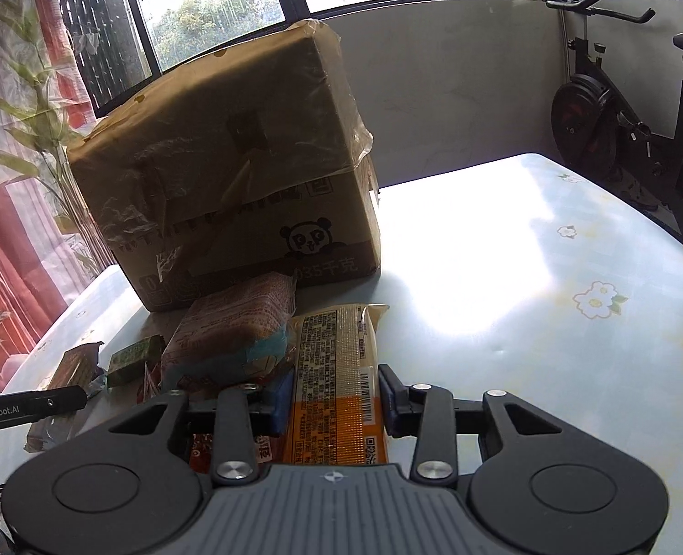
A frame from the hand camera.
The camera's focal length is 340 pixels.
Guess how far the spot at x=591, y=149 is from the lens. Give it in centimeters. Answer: The camera is 114.4 cm from the spot at x=591, y=149.
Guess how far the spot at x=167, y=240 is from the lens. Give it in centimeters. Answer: The camera is 30.6 cm from the spot at x=167, y=240.
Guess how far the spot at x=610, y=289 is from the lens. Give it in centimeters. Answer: The camera is 20.1 cm from the spot at x=610, y=289.
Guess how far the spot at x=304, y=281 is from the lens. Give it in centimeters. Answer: The camera is 32.2 cm from the spot at x=304, y=281.
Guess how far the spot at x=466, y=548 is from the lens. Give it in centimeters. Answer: The camera is 3.5 cm from the spot at x=466, y=548.
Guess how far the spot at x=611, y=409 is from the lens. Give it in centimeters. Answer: The camera is 13.3 cm from the spot at x=611, y=409.
